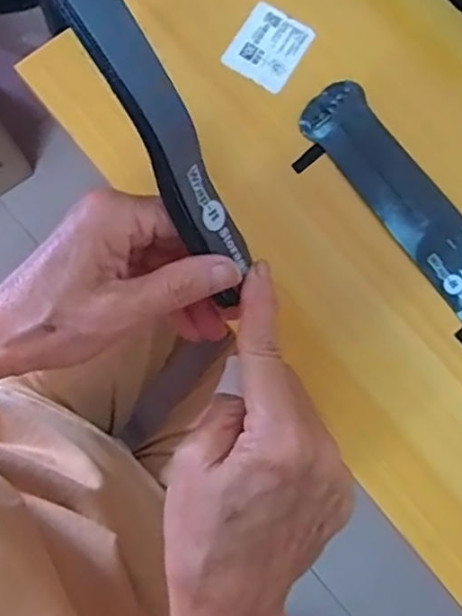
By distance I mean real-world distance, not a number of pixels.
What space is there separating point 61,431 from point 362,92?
1.029 feet

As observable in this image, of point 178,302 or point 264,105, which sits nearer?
point 178,302

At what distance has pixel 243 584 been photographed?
24.9 cm

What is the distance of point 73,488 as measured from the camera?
381 millimetres

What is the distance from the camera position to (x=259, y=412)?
0.824ft

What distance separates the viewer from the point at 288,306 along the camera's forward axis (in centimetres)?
43.7

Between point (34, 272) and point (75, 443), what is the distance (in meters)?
0.196

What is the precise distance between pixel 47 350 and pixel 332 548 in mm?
743

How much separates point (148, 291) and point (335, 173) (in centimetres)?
23.1

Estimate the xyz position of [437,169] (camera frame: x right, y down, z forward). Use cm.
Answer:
(14.7, -10.0, 44.7)

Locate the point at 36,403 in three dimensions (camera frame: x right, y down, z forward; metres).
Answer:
(-0.137, 0.065, 0.444)

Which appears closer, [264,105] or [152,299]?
[152,299]

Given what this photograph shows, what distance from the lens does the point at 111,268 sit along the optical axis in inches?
10.08

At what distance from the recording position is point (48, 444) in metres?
0.412

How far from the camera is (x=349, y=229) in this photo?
0.439m

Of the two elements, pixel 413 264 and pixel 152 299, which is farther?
pixel 413 264

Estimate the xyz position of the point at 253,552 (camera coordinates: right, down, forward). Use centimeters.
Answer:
(0.8, 9.0, 24.7)

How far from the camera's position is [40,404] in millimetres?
446

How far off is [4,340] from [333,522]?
0.513 feet

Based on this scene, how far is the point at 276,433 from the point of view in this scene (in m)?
0.244

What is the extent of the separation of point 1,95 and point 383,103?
0.808 metres
